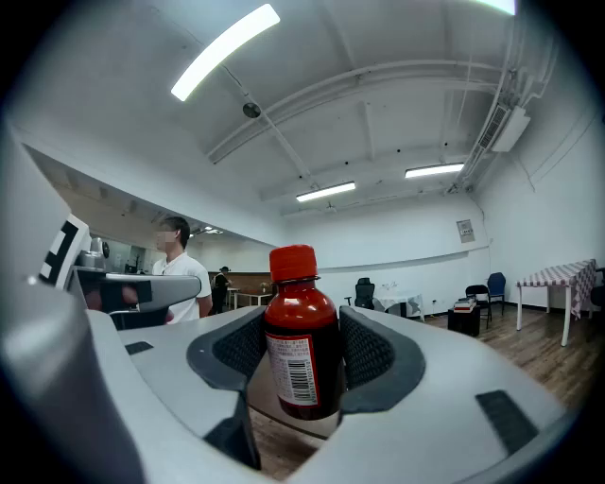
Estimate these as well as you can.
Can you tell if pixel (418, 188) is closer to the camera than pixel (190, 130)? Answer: No.
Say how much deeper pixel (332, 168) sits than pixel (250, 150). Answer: Roughly 1.7 feet.
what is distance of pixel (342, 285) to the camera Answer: Roughly 12.7 feet.
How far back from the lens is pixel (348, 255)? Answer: Roughly 12.9 feet.
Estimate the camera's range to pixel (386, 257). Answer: Roughly 11.4 feet.
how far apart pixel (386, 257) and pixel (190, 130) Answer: Roughly 17.0 feet.
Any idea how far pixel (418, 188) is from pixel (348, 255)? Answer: Roughly 8.7 feet.
